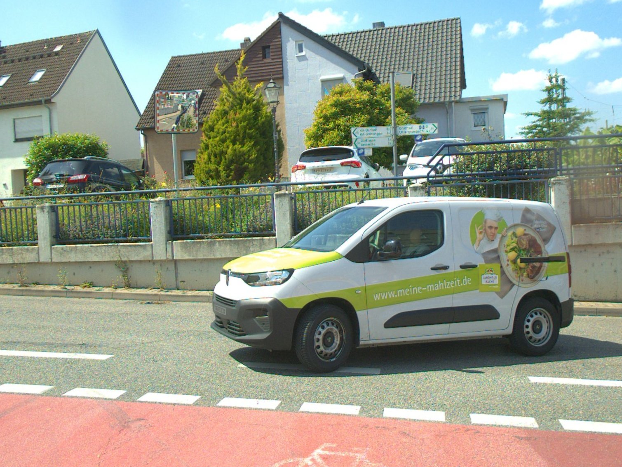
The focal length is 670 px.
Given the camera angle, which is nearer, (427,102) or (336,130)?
(336,130)

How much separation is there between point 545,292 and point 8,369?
242 inches

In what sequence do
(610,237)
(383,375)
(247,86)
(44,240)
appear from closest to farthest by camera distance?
(383,375) < (610,237) < (44,240) < (247,86)

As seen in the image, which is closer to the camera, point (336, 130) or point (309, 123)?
point (336, 130)

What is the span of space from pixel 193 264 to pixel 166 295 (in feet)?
2.65

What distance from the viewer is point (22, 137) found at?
39902mm

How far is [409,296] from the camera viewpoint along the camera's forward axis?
7269 mm

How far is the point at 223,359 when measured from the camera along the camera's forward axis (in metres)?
7.47

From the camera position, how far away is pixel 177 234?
1368cm

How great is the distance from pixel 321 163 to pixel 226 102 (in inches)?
612

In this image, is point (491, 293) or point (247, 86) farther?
point (247, 86)

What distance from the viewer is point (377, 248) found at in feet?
23.5

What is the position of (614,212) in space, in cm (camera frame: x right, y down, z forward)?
(552, -36, 1211)

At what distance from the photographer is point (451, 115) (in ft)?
103

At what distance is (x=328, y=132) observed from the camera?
1053 inches

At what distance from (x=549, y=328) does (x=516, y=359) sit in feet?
1.90

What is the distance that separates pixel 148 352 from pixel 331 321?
2305 millimetres

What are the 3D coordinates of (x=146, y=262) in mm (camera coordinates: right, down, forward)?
(-3318, 561, 13440)

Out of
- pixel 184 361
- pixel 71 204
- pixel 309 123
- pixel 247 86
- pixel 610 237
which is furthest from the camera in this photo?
pixel 309 123

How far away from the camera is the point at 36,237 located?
46.8 feet

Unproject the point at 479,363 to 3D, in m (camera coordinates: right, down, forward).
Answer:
(1.88, 1.38, 7.42)

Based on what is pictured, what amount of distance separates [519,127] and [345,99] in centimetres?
3239

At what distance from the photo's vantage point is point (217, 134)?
2910 cm
